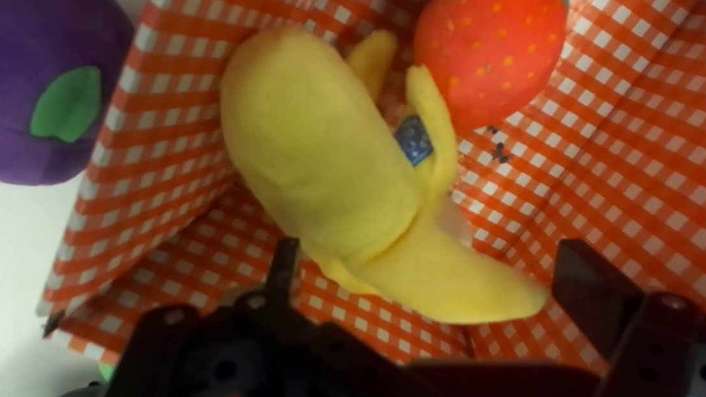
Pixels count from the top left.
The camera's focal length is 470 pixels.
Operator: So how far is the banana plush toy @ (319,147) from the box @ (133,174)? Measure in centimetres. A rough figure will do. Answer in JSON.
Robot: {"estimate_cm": 5}
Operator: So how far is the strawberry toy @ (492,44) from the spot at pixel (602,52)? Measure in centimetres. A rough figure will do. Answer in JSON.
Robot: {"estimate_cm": 8}
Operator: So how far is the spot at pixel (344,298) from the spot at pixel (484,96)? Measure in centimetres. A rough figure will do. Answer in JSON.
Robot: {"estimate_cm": 10}
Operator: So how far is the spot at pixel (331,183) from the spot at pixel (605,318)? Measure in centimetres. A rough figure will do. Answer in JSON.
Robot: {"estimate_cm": 9}
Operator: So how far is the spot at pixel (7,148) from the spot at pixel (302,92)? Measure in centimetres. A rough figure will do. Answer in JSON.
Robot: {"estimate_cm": 11}
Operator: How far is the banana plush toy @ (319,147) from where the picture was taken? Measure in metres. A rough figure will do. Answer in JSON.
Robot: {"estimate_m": 0.14}
